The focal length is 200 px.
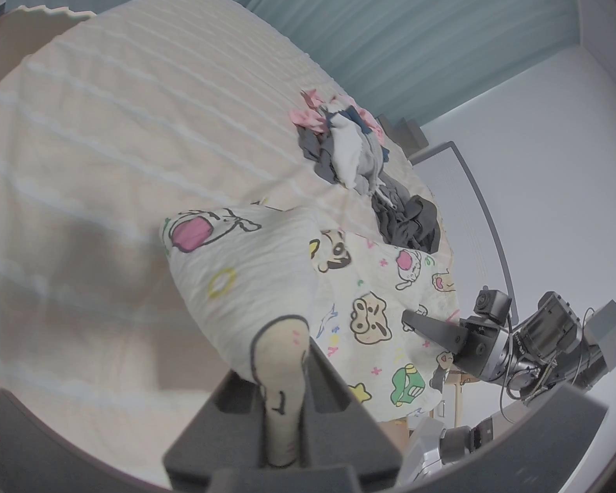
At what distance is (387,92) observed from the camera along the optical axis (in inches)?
50.36

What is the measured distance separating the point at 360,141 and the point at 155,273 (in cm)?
49.1

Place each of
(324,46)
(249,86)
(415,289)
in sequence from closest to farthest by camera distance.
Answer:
(415,289) < (249,86) < (324,46)

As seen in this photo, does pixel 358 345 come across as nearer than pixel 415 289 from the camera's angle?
Yes

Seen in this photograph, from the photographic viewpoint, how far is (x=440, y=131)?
4.965 ft

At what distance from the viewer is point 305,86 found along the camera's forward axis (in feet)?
1.866

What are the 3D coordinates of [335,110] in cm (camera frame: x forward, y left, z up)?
(47.6, -8.4, 36.1)

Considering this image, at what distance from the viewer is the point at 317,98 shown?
20.67 inches

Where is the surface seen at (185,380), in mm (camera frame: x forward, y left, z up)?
(142, 104, -122)

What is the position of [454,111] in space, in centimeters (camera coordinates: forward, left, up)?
(141.6, -138.7, 118.4)

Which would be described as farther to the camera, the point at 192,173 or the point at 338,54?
the point at 338,54

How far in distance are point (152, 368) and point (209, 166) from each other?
23.8 cm

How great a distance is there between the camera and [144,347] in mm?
131

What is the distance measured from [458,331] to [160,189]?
330 millimetres

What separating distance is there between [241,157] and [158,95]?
0.160 m

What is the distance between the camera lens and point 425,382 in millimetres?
165

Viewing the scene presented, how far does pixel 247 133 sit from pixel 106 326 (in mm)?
334

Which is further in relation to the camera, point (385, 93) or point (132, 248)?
point (385, 93)

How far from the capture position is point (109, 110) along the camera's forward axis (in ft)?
0.461

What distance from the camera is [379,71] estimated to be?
1097 mm

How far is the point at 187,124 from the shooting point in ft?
0.733

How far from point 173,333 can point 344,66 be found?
160.2 centimetres

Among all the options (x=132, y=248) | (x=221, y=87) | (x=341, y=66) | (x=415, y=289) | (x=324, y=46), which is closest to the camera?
(x=132, y=248)
